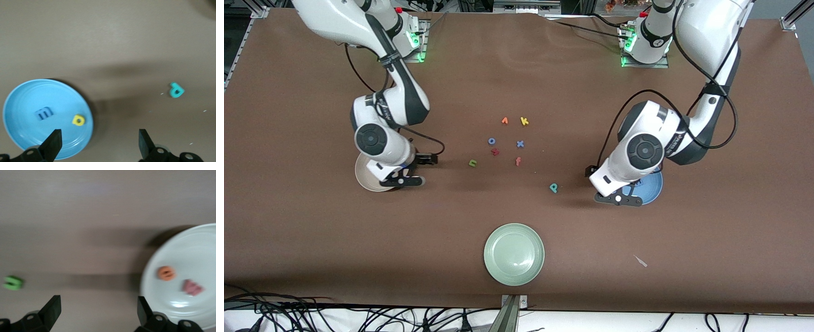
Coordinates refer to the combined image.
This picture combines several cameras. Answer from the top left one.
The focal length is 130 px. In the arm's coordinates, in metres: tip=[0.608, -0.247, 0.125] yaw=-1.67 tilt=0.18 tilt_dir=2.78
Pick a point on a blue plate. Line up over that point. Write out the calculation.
Blue plate: at (20, 101)
Spot straight below the gripper: (107, 94)
Offset right in the picture ≈ -0.194 m
Offset up in the picture ≈ -0.010 m
Picture right, in the arm's axes = (cos(yaw), sin(yaw)) = (cos(-1.67), sin(-1.67)) = (-0.099, -0.995)
Picture up, in the arm's axes = (-sin(yaw), cos(yaw)) = (0.995, -0.099)
Move = offset right * picture right + offset up * picture up = -0.194 * (-0.099, -0.995) + (-0.010) * (0.995, -0.099) = (0.009, 0.194) m
Target = tip + move = (0.608, -0.247) + (0.009, 0.194) = (0.617, -0.053) m
Distance to move = sqrt(0.009^2 + 0.194^2) = 0.194 m
Already lined up (within 0.02 m)? 0.194 >= 0.02, so no
